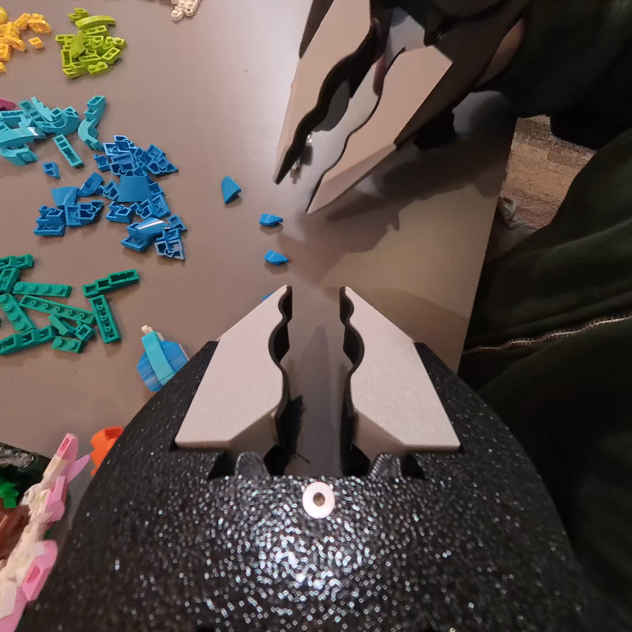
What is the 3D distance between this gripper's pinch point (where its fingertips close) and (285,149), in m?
0.091

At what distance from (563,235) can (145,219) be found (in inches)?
11.54

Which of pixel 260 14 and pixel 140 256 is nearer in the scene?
pixel 140 256

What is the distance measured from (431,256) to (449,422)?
155mm

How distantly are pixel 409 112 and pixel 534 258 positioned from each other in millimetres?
133

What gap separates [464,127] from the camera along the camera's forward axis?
238 mm

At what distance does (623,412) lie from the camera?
0.115 m

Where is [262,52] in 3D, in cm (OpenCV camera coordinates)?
(-5.1, -25.4, 25.5)

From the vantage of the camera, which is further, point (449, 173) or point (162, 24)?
point (162, 24)

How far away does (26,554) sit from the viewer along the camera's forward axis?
8.8cm

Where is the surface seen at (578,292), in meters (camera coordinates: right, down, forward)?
(0.150, -0.013, 0.152)

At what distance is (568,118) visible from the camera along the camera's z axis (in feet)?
0.774

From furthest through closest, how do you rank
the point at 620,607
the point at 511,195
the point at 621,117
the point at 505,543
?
the point at 511,195
the point at 621,117
the point at 620,607
the point at 505,543

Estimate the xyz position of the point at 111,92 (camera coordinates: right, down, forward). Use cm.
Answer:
(-17.7, -19.2, 22.9)

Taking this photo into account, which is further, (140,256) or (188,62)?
(188,62)

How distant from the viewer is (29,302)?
16.8 cm

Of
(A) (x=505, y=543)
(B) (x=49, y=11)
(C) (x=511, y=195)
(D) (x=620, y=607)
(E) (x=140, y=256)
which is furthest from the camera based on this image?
(C) (x=511, y=195)

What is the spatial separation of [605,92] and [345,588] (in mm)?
339

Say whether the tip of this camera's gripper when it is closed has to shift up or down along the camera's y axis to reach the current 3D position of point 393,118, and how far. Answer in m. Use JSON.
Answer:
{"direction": "up", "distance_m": 0.092}

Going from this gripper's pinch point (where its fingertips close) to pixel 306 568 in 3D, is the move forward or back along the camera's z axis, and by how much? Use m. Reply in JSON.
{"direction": "back", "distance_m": 0.110}

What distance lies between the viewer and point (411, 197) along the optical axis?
0.211 metres

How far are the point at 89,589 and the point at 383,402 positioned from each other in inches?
2.54

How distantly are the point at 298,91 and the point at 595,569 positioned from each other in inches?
10.57

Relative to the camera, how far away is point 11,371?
15.6 centimetres

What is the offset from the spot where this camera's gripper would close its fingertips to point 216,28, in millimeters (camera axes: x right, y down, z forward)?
(-99, -270, 111)

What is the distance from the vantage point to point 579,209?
0.183m

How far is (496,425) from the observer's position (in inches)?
2.66
